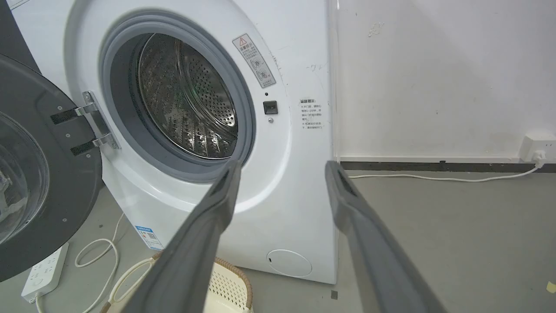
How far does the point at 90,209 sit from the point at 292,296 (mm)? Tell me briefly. Straight-line distance, the point at 292,296 to the point at 90,209: 542 millimeters.
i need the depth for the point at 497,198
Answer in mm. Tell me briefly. From the viewpoint of this photo, the point at 497,198 is 683 millimeters away.
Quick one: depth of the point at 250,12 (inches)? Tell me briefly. The point at 250,12 has a depth from the camera of 10.6 inches.
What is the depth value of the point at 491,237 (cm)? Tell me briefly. Seen from the camera, the point at 491,237 lies at a depth of 57.8 centimeters.
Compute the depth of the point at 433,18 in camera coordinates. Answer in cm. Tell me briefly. Seen from the camera, the point at 433,18 lies at a depth of 60.9 centimeters.
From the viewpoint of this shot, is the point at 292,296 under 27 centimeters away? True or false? False
